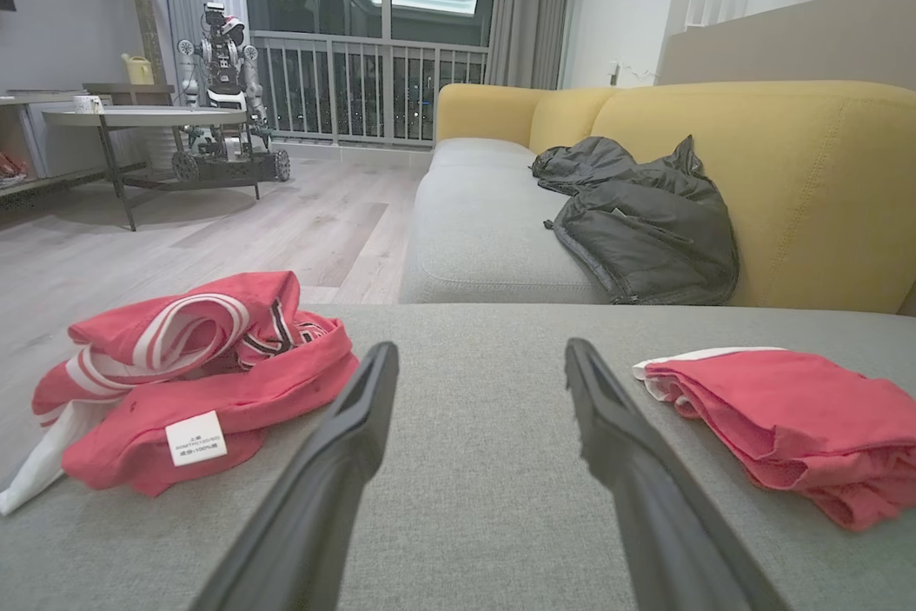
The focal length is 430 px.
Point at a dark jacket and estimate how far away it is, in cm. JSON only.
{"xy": [642, 218], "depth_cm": 72.1}
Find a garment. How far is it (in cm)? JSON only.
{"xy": [214, 348], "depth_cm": 27.7}
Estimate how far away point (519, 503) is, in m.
0.254
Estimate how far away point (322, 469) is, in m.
0.070
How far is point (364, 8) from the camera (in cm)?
336.9
